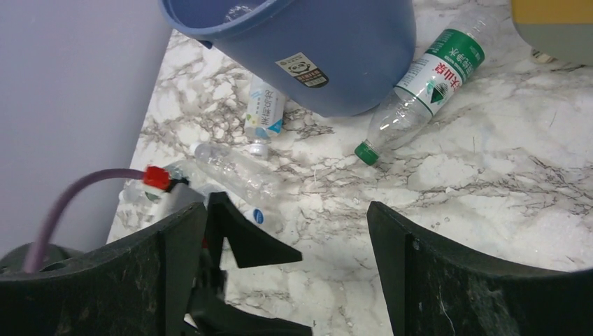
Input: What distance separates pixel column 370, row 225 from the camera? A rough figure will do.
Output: roughly 15 cm
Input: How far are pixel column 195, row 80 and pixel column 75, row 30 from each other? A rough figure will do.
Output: roughly 28 cm
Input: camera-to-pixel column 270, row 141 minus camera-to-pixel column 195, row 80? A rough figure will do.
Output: roughly -16 cm
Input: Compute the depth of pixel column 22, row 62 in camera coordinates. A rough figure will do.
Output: roughly 61 cm
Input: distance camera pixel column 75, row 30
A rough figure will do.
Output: roughly 67 cm
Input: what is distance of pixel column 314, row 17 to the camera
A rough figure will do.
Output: roughly 25 cm
